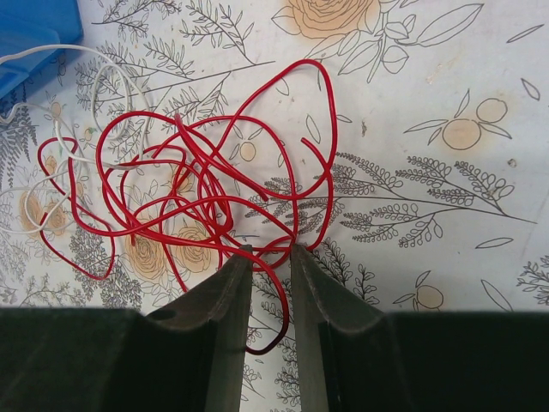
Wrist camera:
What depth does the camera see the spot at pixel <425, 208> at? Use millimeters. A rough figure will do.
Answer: around 123 mm
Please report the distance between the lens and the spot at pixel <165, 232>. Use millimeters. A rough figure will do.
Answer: around 197 mm
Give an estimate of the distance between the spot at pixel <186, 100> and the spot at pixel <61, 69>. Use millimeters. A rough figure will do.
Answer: around 123 mm
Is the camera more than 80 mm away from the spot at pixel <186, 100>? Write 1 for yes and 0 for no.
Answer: 1
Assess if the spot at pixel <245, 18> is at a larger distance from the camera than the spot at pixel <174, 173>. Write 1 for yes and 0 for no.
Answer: 0
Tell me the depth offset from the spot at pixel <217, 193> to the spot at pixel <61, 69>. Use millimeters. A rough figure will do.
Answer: around 60 mm
